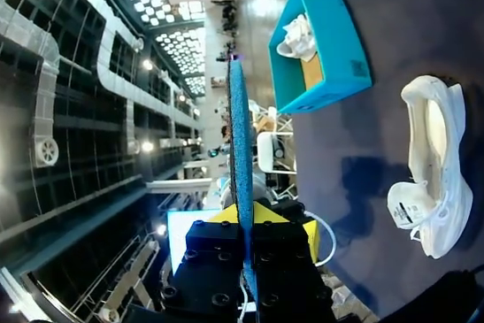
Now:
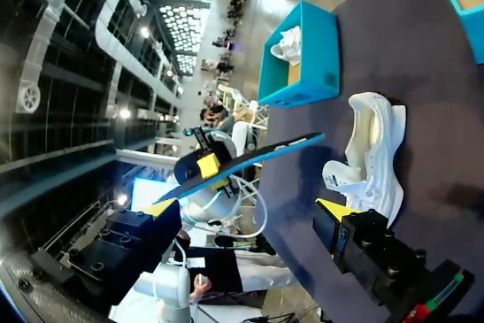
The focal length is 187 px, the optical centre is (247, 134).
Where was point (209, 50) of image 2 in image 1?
[215, 67]
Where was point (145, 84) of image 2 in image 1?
[161, 114]
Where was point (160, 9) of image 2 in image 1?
[156, 39]
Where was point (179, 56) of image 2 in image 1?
[187, 79]
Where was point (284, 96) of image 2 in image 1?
[310, 99]
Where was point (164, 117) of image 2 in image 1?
[186, 141]
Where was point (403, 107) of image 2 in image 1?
[458, 86]
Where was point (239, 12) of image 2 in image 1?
[233, 23]
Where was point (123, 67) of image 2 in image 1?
[135, 103]
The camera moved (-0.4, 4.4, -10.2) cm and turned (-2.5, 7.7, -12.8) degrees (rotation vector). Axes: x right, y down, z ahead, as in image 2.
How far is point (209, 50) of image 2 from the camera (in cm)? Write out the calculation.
Match in image 1: (215, 67)
Lens distortion: too large to triangulate
Depth ≈ 685.3 cm
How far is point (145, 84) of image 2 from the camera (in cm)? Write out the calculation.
Match in image 1: (161, 114)
Lens distortion: too large to triangulate
Depth ≈ 669.0 cm
